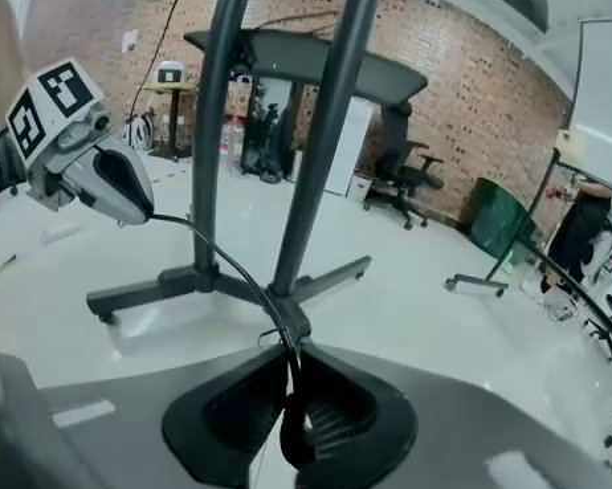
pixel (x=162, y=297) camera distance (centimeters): 40
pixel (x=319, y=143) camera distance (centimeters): 28
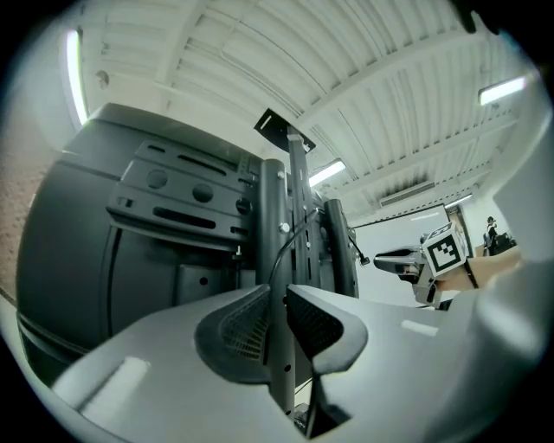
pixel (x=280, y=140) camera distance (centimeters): 50
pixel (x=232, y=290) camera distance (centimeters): 20
